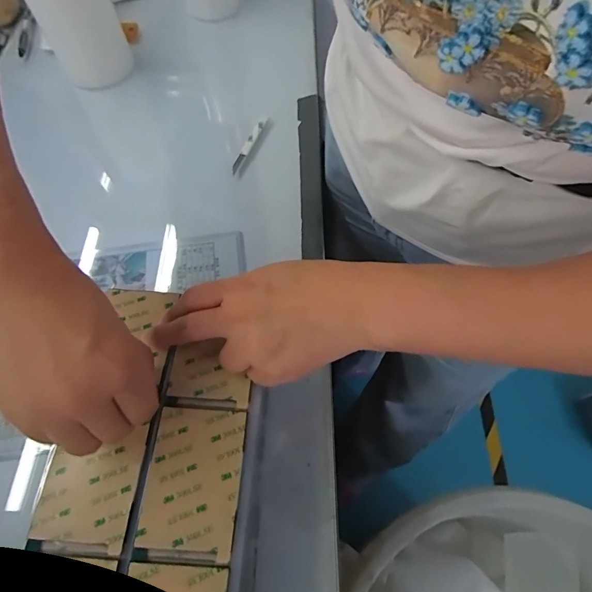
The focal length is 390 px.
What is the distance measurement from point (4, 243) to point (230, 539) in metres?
0.212

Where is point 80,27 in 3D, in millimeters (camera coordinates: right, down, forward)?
(-287, -358, 515)

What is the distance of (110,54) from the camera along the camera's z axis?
562mm

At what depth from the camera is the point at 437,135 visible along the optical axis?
234 millimetres

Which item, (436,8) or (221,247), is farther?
(221,247)

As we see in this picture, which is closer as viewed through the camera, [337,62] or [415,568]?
[337,62]

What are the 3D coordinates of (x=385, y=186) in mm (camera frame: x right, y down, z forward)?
(71, -87, 305)

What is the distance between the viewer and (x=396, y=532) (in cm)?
49.2

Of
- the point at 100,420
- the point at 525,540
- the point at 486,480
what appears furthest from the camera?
the point at 486,480

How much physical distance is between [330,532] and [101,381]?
0.228 metres

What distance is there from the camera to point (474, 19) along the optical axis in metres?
0.135

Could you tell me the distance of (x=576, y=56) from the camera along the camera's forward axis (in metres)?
0.117

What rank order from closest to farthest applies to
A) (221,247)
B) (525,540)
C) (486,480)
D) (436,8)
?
(436,8) → (221,247) → (525,540) → (486,480)

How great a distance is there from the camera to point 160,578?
231mm

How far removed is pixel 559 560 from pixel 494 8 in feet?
2.474

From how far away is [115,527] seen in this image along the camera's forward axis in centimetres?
24.5

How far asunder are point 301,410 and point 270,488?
73 millimetres

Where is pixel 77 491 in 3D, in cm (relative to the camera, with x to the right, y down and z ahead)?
(-14.3, 12.8, 25.4)

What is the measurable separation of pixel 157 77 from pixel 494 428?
1.181 m

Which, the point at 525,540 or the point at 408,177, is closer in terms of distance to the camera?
the point at 408,177

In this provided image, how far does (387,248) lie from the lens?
1.713 ft

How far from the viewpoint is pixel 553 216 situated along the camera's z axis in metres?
0.269

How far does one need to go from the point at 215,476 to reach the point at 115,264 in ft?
0.934
